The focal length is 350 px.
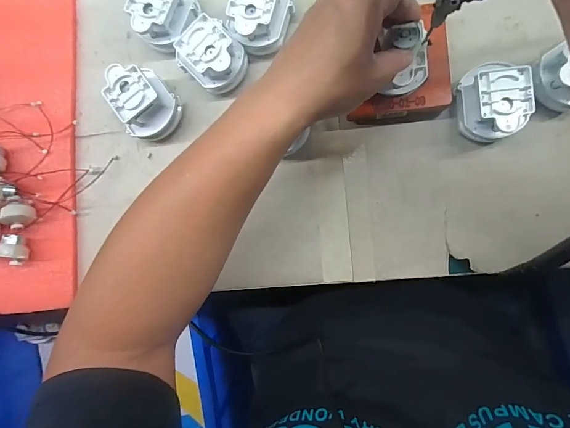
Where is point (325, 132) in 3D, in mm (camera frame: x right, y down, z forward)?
(44, -87, 376)

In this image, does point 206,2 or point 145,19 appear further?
point 206,2

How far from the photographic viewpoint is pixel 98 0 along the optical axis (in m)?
0.415

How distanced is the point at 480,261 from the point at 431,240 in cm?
5.0

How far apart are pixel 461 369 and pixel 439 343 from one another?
0.031 meters

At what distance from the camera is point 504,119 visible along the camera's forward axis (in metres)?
0.304

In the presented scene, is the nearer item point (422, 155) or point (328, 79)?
point (328, 79)

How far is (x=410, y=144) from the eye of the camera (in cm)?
36.0

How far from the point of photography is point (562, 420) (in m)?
0.203

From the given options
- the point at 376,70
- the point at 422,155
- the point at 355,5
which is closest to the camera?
the point at 355,5

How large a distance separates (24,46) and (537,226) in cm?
59.0

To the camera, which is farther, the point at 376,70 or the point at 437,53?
the point at 437,53

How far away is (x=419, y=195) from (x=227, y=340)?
40.1 cm

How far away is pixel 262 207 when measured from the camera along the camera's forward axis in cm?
37.0

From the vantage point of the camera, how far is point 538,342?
10.10 inches

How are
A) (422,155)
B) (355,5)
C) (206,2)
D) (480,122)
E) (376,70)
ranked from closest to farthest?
(355,5) → (376,70) → (480,122) → (422,155) → (206,2)

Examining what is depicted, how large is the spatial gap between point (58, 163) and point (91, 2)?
0.191 metres

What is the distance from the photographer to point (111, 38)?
411 millimetres

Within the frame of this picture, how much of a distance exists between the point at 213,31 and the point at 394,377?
1.153 feet

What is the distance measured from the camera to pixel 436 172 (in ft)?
1.167

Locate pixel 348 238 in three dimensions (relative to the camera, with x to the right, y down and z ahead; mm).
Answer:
(67, 26, 368)

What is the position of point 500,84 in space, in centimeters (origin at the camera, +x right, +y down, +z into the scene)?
(18.9, -11.4, 30.4)

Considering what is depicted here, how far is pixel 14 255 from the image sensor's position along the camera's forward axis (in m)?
0.383
